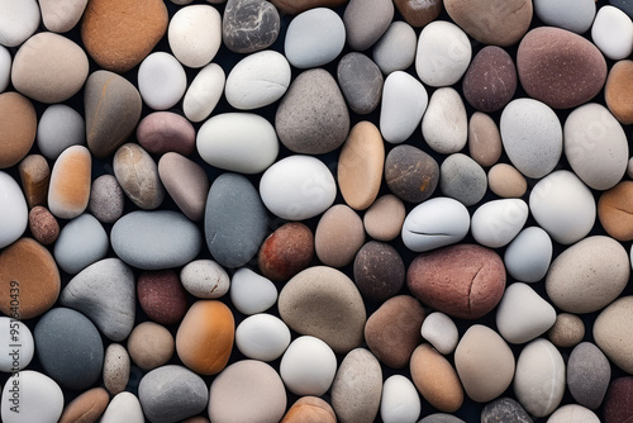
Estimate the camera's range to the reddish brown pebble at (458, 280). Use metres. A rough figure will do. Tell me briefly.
The reddish brown pebble at (458, 280) is at a depth of 0.56 metres.
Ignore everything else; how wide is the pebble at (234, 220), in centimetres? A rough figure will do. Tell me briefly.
For the pebble at (234, 220), the width is 3 centimetres.
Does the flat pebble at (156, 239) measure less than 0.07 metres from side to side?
yes
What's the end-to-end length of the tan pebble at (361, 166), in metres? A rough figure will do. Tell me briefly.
Lengthwise, the tan pebble at (361, 166) comes in at around 0.05 metres.
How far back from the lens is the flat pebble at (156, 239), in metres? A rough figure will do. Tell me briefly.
Seen from the camera, the flat pebble at (156, 239) lies at a depth of 0.56 metres.
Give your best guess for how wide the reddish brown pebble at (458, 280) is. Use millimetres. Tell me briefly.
The estimated width of the reddish brown pebble at (458, 280) is 38 millimetres.
